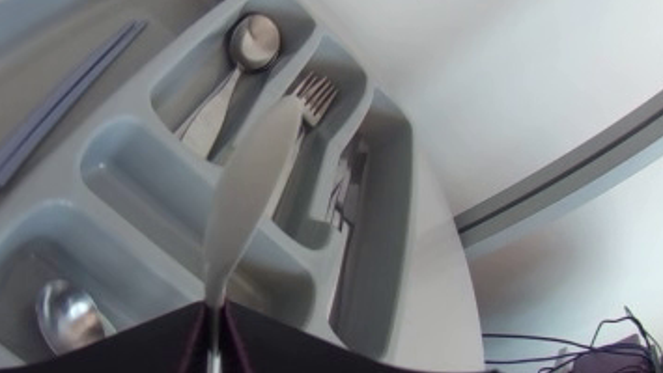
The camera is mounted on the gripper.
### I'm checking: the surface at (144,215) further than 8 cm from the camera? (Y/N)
Y

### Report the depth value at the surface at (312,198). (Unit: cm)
27.9

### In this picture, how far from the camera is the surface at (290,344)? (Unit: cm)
6.6

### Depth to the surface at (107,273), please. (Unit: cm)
14.5

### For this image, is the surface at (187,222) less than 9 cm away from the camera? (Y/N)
N

